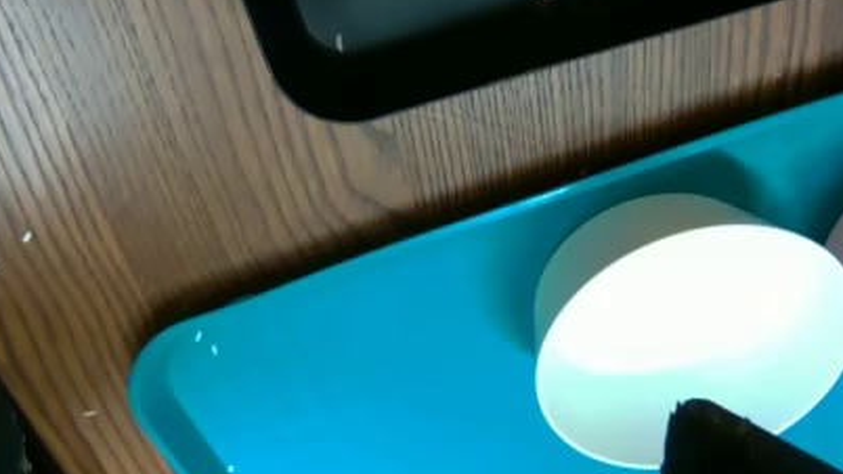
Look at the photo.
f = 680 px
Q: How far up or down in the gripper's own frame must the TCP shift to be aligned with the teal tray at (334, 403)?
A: You'd move 167 millimetres down.
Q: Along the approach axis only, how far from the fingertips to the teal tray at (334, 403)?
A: Close to 178 millimetres.
